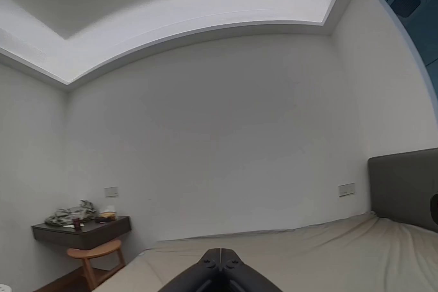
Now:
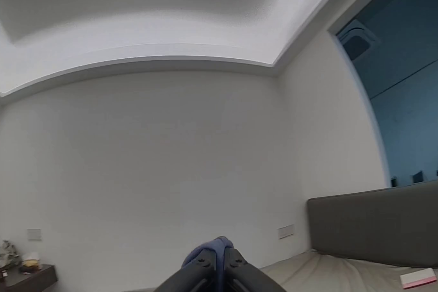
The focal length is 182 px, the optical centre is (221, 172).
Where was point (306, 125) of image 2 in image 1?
[364, 82]
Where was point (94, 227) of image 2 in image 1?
[166, 182]
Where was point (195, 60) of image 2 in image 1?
[247, 26]
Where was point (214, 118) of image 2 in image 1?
[273, 78]
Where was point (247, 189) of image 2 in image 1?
[308, 145]
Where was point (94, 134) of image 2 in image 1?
[162, 102]
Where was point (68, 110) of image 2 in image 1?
[135, 86]
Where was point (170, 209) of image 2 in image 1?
[235, 163]
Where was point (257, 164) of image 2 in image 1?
[317, 121]
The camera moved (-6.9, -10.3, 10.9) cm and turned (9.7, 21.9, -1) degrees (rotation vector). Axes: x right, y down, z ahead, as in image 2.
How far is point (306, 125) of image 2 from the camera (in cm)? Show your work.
In image 1: (364, 82)
Lens distortion: too large to triangulate
Depth ≈ 155.4 cm
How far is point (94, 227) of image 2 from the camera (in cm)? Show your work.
In image 1: (166, 182)
Lens distortion: too large to triangulate
Depth ≈ 110.5 cm
